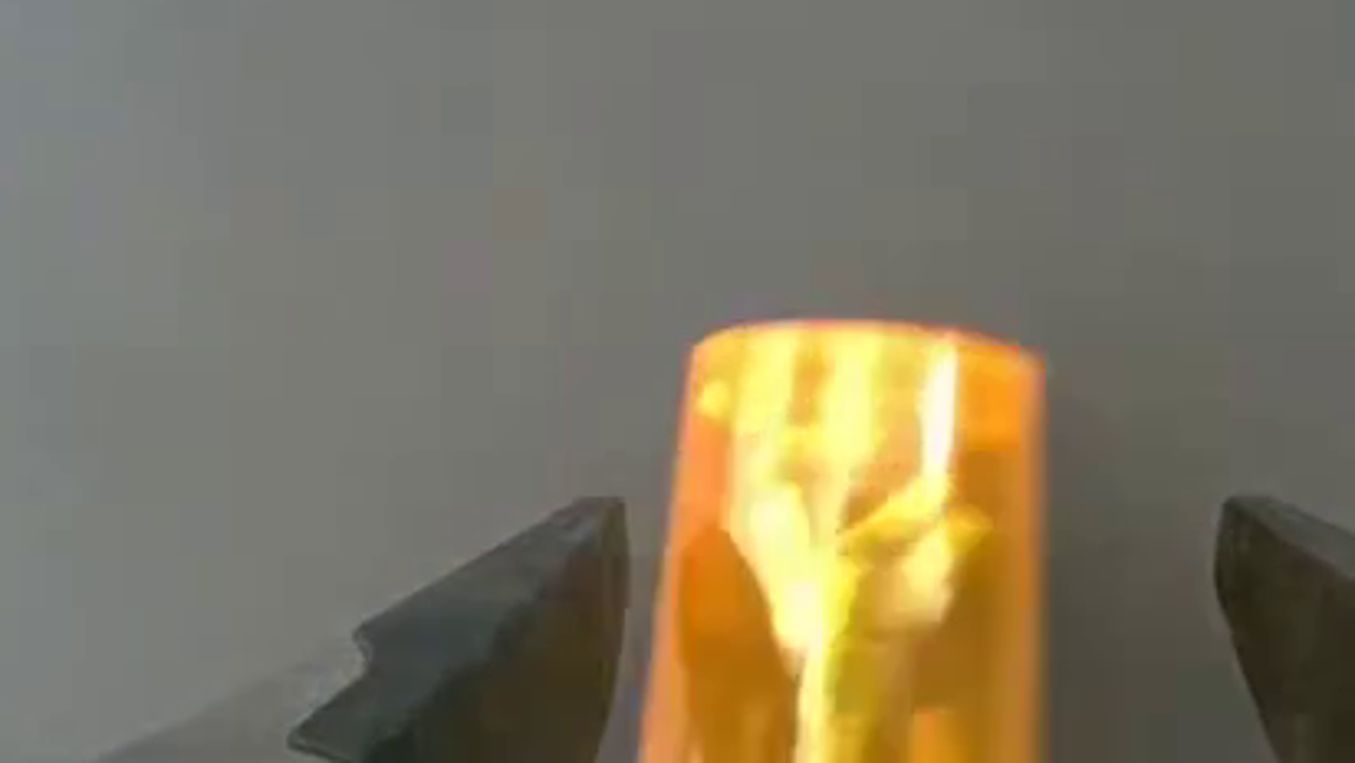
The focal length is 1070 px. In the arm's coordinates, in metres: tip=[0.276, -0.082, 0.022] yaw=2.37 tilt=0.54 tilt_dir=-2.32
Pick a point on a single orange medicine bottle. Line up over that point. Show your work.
Single orange medicine bottle: at (833, 629)
Going straight down, the gripper lands at: (916, 554)
Error right in the image ≈ -0.009 m
Error up in the image ≈ -0.007 m
Image right, in the arm's axes = (cos(yaw), sin(yaw)) = (cos(2.37), sin(2.37)) = (-0.717, 0.697)
Image up, in the arm's axes = (-sin(yaw), cos(yaw)) = (-0.697, -0.717)
Move = error right × image right + error up × image up = -0.009 × (-0.717, 0.697) + (-0.007) × (-0.697, -0.717) = (0.011, -0.001) m
Goal = tip + move = (0.276, -0.082) + (0.011, -0.001) = (0.287, -0.083) m
Length of the move = √(0.011² + (-0.001)²) = 0.011 m
Lined up already (within 0.02 m)? 0.011 < 0.02, so yes
